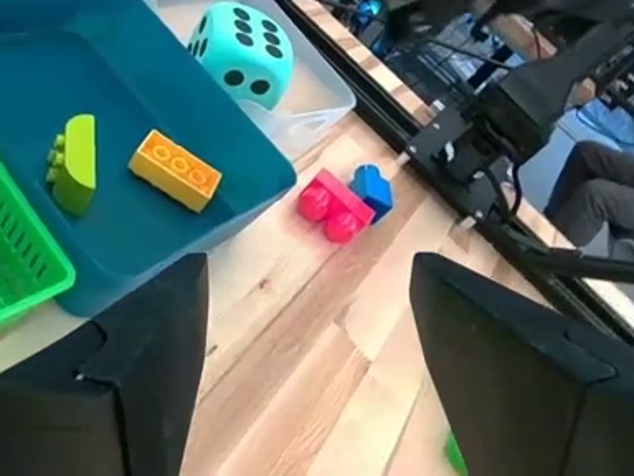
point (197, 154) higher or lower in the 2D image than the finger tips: higher
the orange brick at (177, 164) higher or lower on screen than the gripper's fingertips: higher
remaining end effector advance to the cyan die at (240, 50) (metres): 0.358
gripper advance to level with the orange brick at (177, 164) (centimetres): 29.1
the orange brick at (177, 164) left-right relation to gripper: left
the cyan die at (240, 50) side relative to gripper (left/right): left
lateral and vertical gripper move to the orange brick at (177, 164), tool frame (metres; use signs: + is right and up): (-0.081, -0.070)
